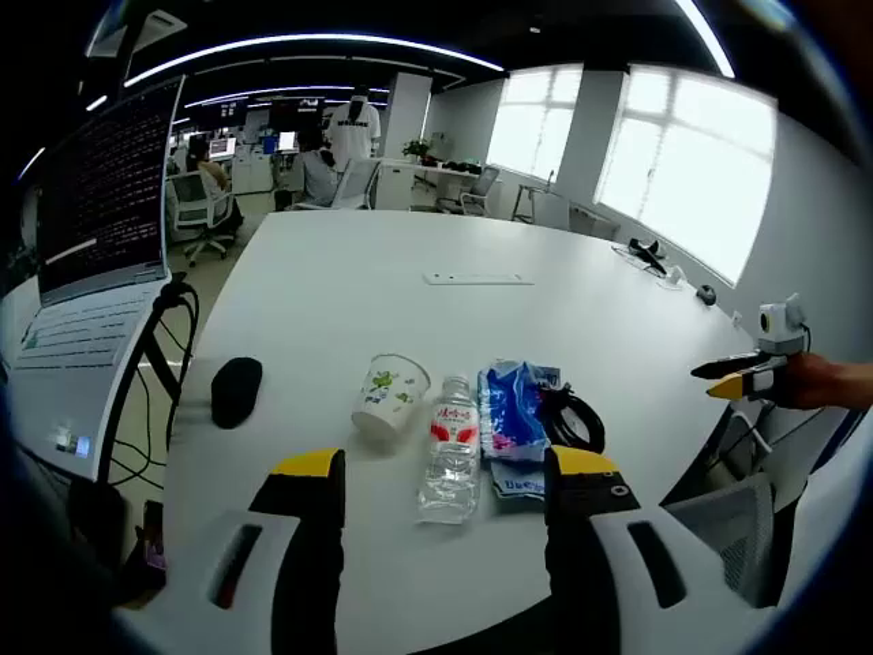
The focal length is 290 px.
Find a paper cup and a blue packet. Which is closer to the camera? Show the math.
Paper cup: at (392, 395), depth: about 28.1 cm
Blue packet: at (517, 410), depth: about 31.9 cm
Comparison: 28.1 < 31.9
Answer: paper cup
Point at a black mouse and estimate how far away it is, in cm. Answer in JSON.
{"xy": [236, 389], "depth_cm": 26.9}
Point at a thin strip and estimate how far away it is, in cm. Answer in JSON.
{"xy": [478, 279], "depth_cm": 67.7}
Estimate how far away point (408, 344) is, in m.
0.437
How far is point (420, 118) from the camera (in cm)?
484.8
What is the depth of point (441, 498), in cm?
24.8
